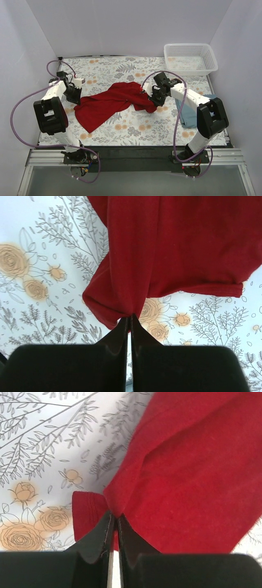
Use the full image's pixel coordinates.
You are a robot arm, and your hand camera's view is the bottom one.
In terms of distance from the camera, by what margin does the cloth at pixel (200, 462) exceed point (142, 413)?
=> The distance from the camera to the cloth at pixel (200, 462) minus the distance to point (142, 413) comes out to 2.7 centimetres.
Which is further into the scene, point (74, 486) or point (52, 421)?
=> Between point (52, 421) and point (74, 486), the one that lies farther from the camera is point (74, 486).
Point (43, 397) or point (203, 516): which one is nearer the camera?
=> In the depth comparison of point (43, 397) and point (203, 516), the closer one is point (43, 397).
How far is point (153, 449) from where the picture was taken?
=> The estimated depth of point (153, 449) from the camera is 16.8 centimetres.
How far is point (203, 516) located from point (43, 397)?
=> Point (43, 397) lies at a distance from point (203, 516) of about 18.6 centimetres.
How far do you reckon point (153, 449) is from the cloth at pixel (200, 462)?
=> The straight-line distance between point (153, 449) and the cloth at pixel (200, 462) is 5.0 centimetres.
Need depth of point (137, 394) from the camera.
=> The depth of point (137, 394) is 15.5 centimetres.
